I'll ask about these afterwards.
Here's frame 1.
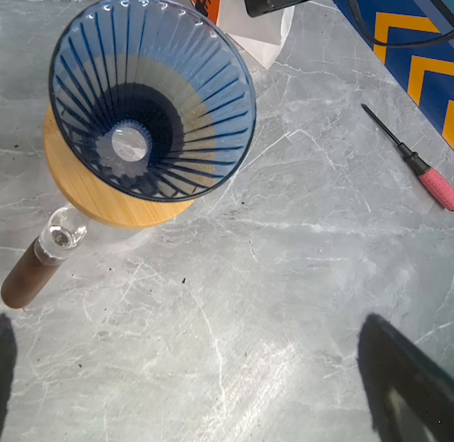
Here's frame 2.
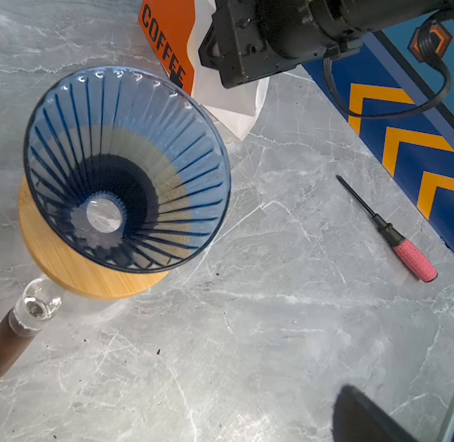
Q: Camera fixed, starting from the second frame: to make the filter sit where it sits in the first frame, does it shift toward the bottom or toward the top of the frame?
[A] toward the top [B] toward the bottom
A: [A] toward the top
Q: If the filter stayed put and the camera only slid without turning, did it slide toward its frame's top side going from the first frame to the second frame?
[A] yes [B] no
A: [A] yes
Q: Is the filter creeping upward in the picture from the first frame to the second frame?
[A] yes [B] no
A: [B] no
